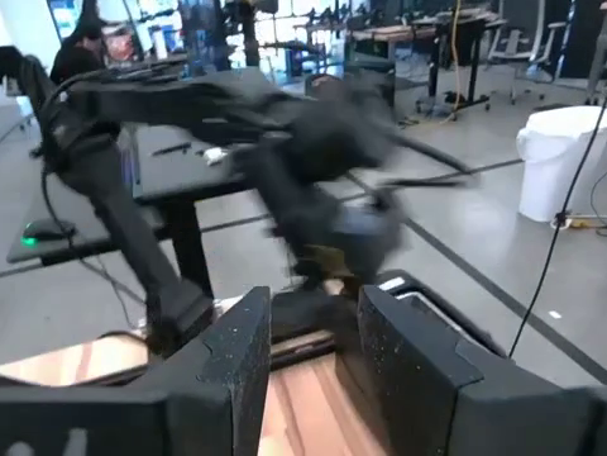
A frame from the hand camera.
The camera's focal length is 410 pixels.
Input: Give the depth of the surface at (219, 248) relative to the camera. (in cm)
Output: 255.2cm
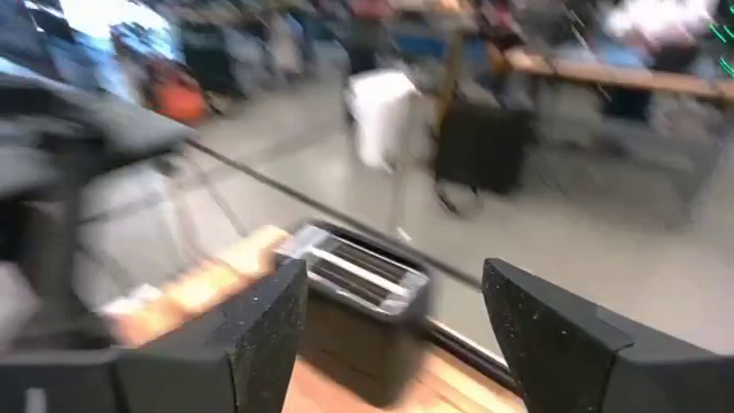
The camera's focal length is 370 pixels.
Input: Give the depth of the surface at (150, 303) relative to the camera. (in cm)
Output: 63.7cm
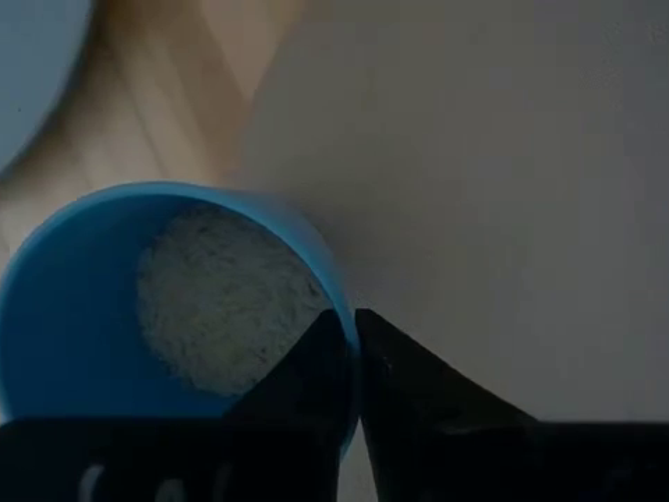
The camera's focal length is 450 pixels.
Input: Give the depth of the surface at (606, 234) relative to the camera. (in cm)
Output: 16.9cm
